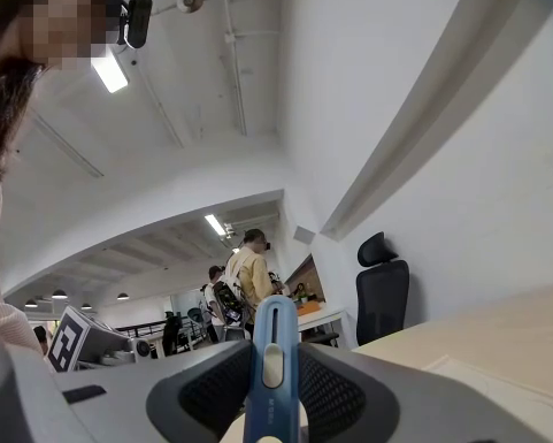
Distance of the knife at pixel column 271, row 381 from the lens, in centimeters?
7.7 centimeters
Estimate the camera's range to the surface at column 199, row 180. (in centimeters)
217.5 centimeters
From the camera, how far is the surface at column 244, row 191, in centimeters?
213.2 centimeters
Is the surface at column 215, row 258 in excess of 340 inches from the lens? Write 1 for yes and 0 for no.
0
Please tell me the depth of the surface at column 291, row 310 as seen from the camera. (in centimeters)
11.0 centimeters
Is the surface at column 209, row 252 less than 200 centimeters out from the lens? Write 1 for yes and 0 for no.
0
